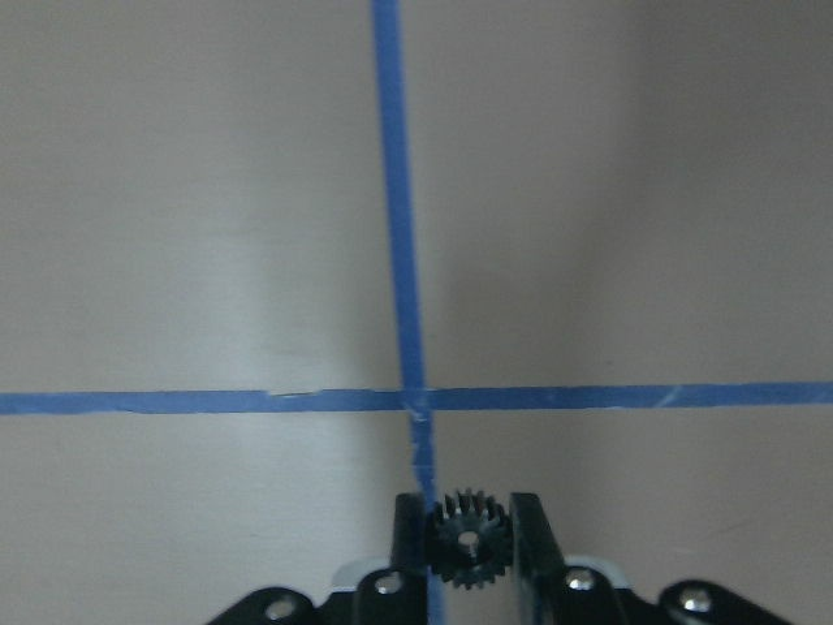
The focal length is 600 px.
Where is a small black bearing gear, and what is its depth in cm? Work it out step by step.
Location: (470, 527)
Edges: (464, 493), (473, 585)
Span in the image = √((473 - 464)² + (585 - 493)²) = 92 px
Physical span ≈ 2.2 cm
Depth = focal length · physical span / span in the image = 600 · 2.2 / 92 = 14.3 cm
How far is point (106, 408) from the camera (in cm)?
26.4
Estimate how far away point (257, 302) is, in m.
0.25
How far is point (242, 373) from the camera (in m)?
0.26
